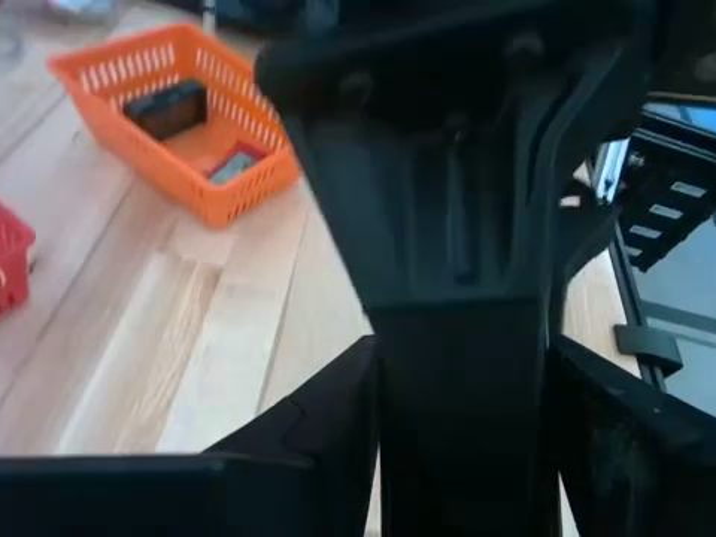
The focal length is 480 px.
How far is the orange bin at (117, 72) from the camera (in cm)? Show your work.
True size ≈ 15.4 cm
Edge pixels: (130, 37), (245, 210)
Size in the image = sqrt((245 - 130)^2 + (210 - 37)^2) = 208 px
Distance from the camera = focal length * true size / size in the image = 480 * 15.4 / 208 = 35.5 cm
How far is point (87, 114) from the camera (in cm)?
32.1
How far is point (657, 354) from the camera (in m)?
0.383
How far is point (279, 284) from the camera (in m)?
0.328
